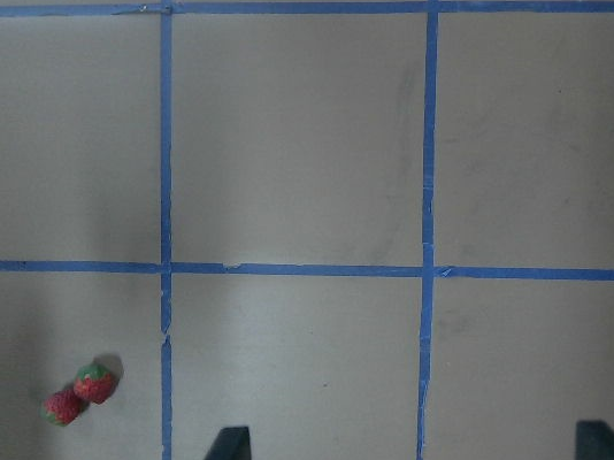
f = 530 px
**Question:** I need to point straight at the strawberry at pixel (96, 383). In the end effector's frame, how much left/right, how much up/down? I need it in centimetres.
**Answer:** 26.2 to the left, 10.1 down

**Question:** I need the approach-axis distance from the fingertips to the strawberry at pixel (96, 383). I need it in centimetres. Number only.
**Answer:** 30.8

